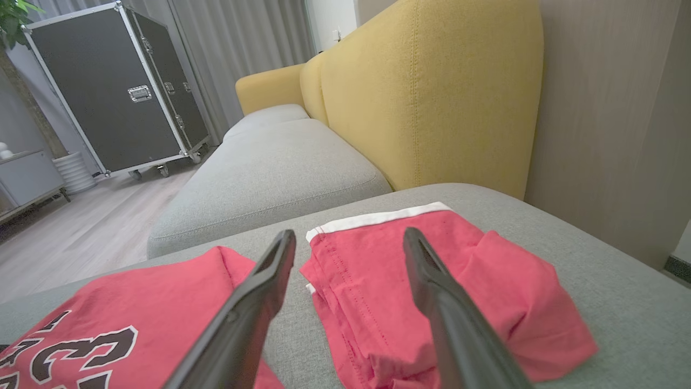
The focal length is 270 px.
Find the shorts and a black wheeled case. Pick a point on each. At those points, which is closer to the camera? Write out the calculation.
Shorts: pixel (386, 291), depth ≈ 19.6 cm
Black wheeled case: pixel (108, 86), depth ≈ 196.3 cm
Comparison: 19.6 < 196.3
Closer to the camera: shorts
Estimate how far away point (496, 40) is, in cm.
46.1
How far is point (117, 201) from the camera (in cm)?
198.4
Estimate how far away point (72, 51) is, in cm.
181.4
